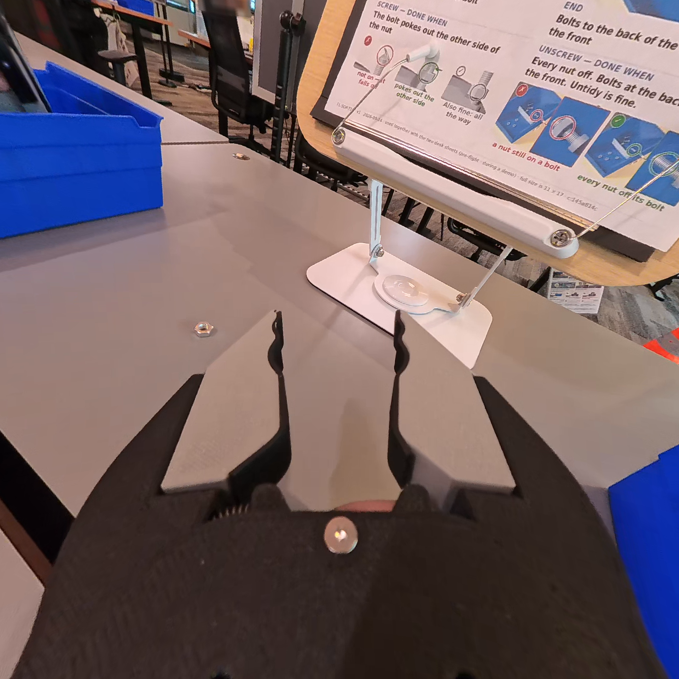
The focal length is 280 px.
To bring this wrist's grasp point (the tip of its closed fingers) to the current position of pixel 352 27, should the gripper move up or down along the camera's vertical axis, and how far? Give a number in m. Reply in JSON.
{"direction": "up", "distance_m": 0.248}

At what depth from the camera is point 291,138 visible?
2.318m

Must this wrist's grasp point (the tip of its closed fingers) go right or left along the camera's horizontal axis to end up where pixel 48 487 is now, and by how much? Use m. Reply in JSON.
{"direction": "left", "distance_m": 0.157}

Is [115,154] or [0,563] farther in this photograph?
[115,154]

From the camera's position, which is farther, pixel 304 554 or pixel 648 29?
pixel 648 29

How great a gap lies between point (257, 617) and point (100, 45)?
4773 millimetres

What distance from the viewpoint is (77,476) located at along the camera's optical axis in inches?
6.29

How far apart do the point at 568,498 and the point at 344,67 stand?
13.04 inches

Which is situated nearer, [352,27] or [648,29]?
[648,29]

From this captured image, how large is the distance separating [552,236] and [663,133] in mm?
81

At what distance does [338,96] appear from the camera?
0.829 feet

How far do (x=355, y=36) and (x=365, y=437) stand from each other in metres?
0.332

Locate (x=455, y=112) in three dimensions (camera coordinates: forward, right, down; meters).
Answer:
(0.219, 0.089, -0.174)

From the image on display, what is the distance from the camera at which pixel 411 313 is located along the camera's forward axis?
346mm

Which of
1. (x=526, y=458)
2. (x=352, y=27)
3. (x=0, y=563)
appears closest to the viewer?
(x=526, y=458)

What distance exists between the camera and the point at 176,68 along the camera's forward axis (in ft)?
16.115

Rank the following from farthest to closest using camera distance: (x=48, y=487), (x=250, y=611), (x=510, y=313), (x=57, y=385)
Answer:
(x=510, y=313)
(x=57, y=385)
(x=48, y=487)
(x=250, y=611)

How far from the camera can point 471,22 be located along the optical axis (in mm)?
206

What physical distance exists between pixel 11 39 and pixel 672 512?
0.676 m

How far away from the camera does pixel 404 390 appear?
8.6 cm

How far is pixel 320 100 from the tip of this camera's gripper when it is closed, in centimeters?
23.0

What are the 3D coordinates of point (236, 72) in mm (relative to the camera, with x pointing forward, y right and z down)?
(2191, -793, -2055)

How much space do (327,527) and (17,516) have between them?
193mm

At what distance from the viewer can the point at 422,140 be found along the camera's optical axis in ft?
0.752

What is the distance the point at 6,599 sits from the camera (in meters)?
0.124

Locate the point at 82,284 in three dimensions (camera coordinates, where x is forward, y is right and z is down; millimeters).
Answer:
(257, -232, -50)

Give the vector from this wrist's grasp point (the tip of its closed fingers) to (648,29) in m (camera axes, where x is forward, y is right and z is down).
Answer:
(0.019, 0.186, -0.172)
